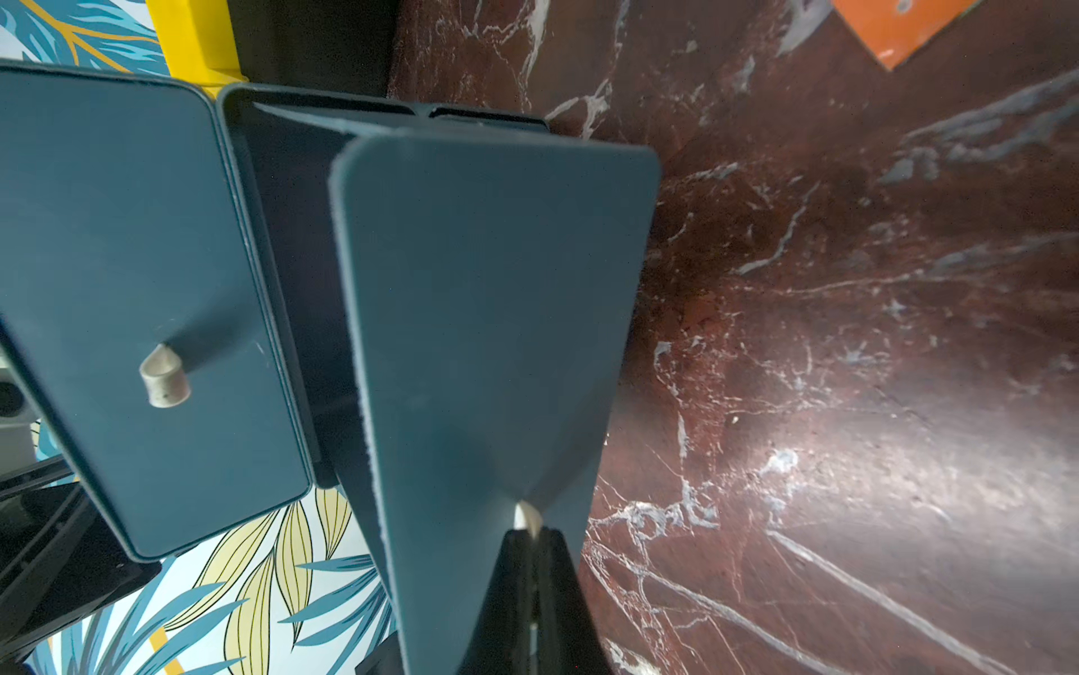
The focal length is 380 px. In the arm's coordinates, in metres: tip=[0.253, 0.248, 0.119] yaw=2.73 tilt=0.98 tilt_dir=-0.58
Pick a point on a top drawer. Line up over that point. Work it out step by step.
Top drawer: pixel (146, 280)
Spot straight below the gripper: (758, 416)
Offset right in the picture ≈ -0.130 m
Offset up in the picture ≈ 0.050 m
Picture right, in the arm's axes = (cos(yaw), sin(yaw)) = (cos(2.73), sin(2.73)) = (-0.916, 0.400)
Picture up, in the arm's axes = (-sin(yaw), cos(yaw)) = (-0.400, -0.916)
Move = offset right × picture right + offset up × picture up = -0.130 × (-0.916, 0.400) + 0.050 × (-0.400, -0.916) = (0.099, -0.098) m
Goal = tip + move = (0.253, 0.248) + (0.099, -0.098) = (0.352, 0.150) m
Length of the move = √(0.099² + (-0.098)²) = 0.139 m
Lined up before the move (within 0.02 m)? 0.139 ≥ 0.02, so no
